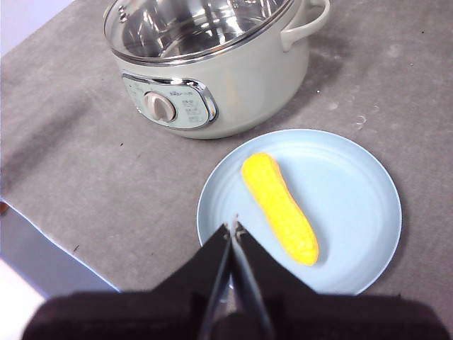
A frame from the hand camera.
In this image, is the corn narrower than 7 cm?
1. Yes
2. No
1.
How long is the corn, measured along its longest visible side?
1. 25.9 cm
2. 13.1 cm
2.
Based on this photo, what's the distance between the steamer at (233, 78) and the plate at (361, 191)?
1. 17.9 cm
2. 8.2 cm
1.
